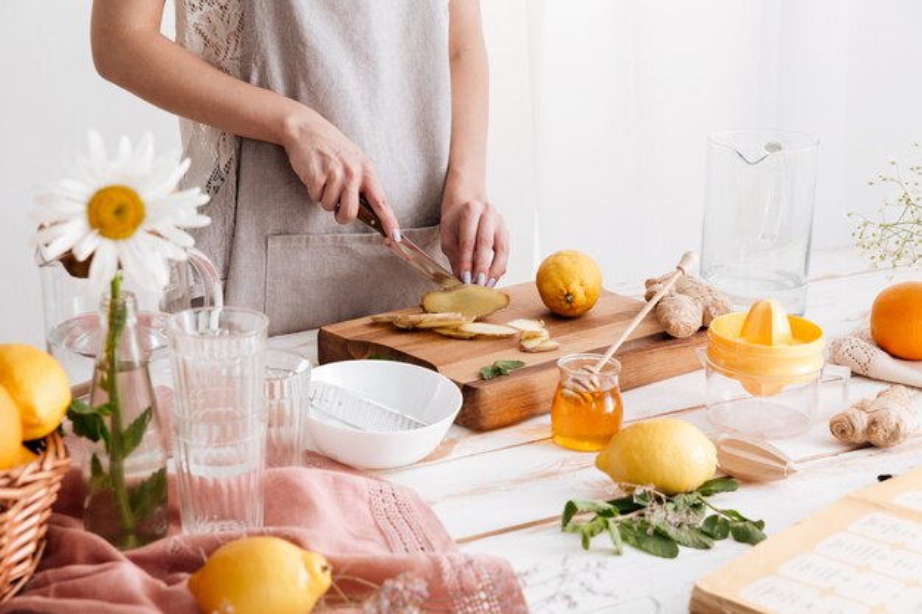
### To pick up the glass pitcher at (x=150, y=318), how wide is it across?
0.15 meters.

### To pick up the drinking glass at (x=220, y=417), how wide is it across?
0.06 meters.

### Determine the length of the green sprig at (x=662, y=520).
0.14 meters.

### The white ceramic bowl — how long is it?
0.13 meters.

